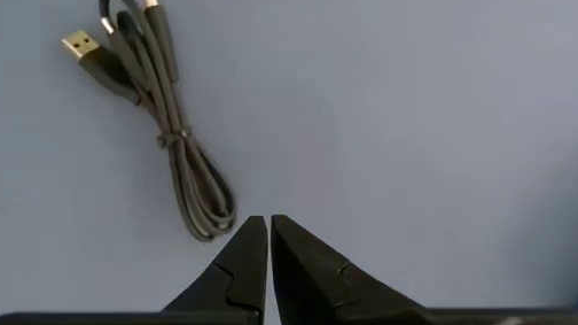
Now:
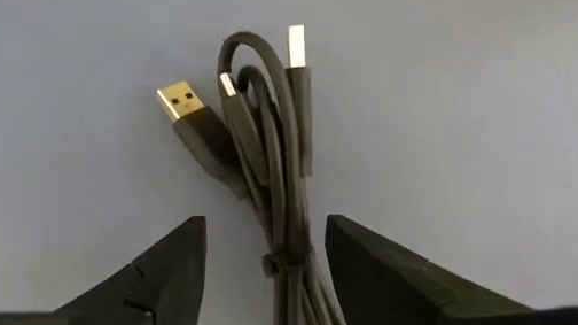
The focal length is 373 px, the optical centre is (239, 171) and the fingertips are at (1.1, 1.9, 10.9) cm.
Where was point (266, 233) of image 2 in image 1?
[157, 122]
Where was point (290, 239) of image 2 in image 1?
[172, 122]
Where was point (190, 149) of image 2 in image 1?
[95, 77]
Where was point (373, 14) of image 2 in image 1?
out of view
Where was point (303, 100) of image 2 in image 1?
[160, 28]
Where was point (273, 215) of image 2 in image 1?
[158, 109]
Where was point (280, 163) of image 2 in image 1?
[153, 73]
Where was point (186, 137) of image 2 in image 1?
[89, 68]
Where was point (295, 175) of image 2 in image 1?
[165, 79]
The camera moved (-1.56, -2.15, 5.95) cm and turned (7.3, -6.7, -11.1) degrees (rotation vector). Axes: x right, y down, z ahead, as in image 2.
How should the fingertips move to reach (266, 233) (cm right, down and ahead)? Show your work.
In image 1: (157, 122)
Lens distortion: small
Without the rotation = (157, 122) rotated by (-7.3, 6.7, 11.1) degrees = (208, 160)
Shift in y = 160 − 233 = -73 px
Pixels from centre = 160 − 171 = -11 px
Depth = (focal length × move down − pixels from centre × move ahead) / shift = (373 × (-2.15) − (-11) × 5.95) / (-73) = (-801.95 − (-65.45)) / (-73) = -736.5 / (-73) = 10.1 cm
Right of the camera = (x − centre x) × depth / focal length = (266 − 239) × 10.1 / 373 = 0.7 cm
Down from the camera = (y − centre y) × depth / focal length = (233 − 171) × 10.1 / 373 = 1.7 cm
Offset = (right, down, depth) − fingertips = (0.7, 1.7, 10.1) − (1.1, 1.9, 10.9) = (-0.4, -0.2, -0.8) cm
Between the fingers? yes
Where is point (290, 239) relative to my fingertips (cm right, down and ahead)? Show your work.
In image 1: (172, 122)
Lens distortion: small
Without the rotation = (172, 122) rotated by (-7.3, 6.7, 11.1) degrees = (222, 162)
Shift in y = 162 − 239 = -77 px
Pixels from centre = 162 − 171 = -9 px
Depth = (focal length × move down − pixels from centre × move ahead) / shift = (373 × (-2.15) − (-9) × 5.95) / (-77) = (-801.95 − (-53.55)) / (-77) = -748.4 / (-77) = 9.7 cm
Right of the camera = (x − centre x) × depth / focal length = (290 − 239) × 9.7 / 373 = 1.3 cm
Down from the camera = (y − centre y) × depth / focal length = (239 − 171) × 9.7 / 373 = 1.8 cm
Offset = (right, down, depth) − fingertips = (1.3, 1.8, 9.7) − (1.1, 1.9, 10.9) = (0.2, -0.1, -1.2) cm
Between the fingers? yes
